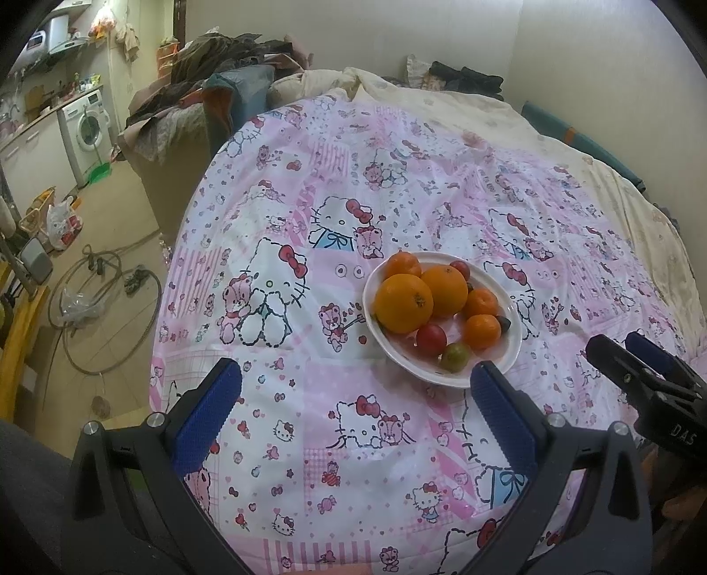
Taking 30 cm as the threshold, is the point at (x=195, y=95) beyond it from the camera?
yes
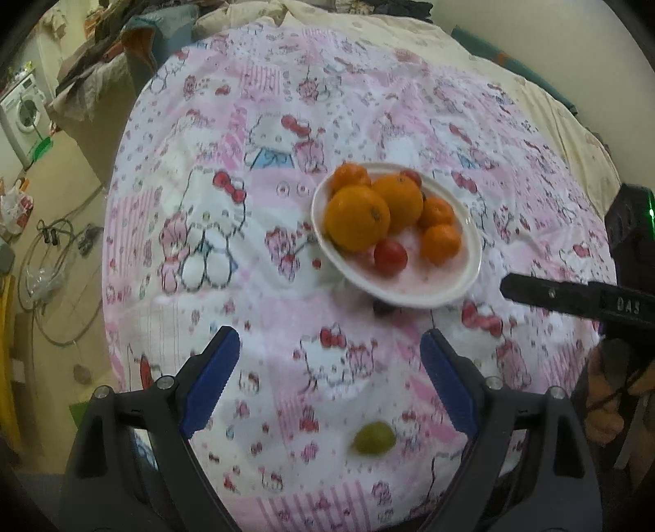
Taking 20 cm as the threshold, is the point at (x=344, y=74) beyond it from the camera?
yes
